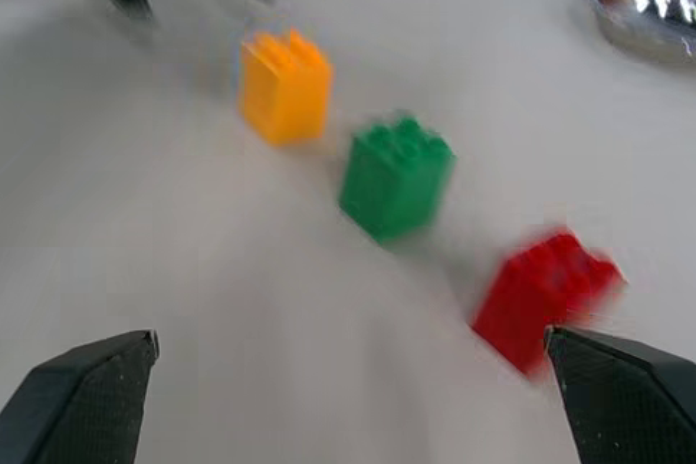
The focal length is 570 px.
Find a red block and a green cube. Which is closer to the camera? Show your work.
Red block: at (552, 283), depth ≈ 19.4 cm
Green cube: at (401, 161), depth ≈ 22.8 cm
Depths: 19.4 < 22.8
Closer to the camera: red block
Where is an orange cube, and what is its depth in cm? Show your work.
Location: (286, 75)
Opposite edges: (283, 144), (287, 39)
Apparent size = √((287 - 283)² + (144 - 39)²) = 105 px
Real size ≈ 5.0 cm
Depth = focal length × real size / apparent size = 570 × 5.0 / 105 = 27.1 cm
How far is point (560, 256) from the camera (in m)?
0.204
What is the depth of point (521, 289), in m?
0.200
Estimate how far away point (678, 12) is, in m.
0.517
